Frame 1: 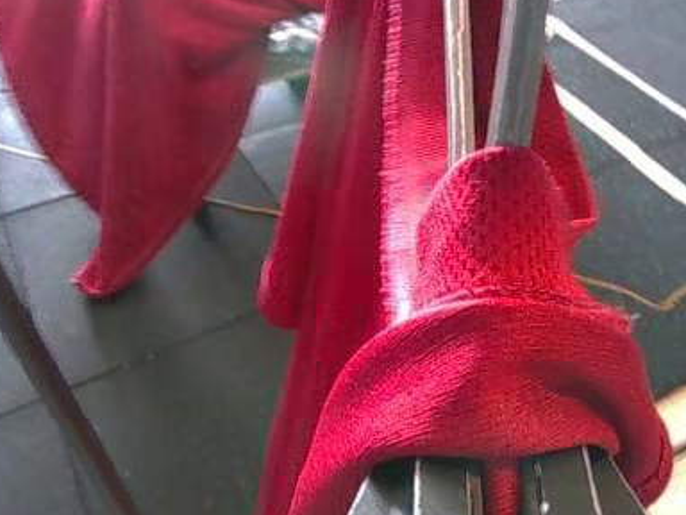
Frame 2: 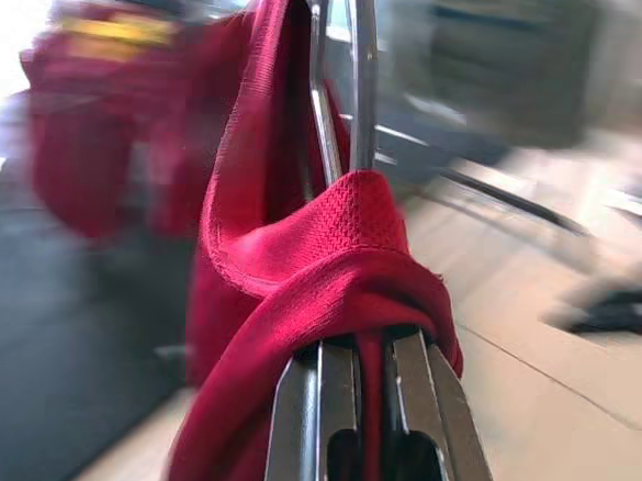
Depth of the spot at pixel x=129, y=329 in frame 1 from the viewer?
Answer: Roughly 108.3 cm from the viewpoint.
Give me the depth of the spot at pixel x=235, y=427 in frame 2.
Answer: About 9.4 cm from the camera.
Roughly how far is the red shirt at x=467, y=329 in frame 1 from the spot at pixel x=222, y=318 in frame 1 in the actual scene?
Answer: roughly 102.9 cm
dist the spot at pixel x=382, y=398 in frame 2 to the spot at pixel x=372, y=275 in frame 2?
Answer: ~2.0 cm
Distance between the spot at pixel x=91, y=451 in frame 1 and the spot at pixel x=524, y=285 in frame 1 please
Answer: About 48.2 cm, straight-line.
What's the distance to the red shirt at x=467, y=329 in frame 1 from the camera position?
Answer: 7.5 cm or so.
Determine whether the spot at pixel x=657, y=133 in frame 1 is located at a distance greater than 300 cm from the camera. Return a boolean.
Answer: false
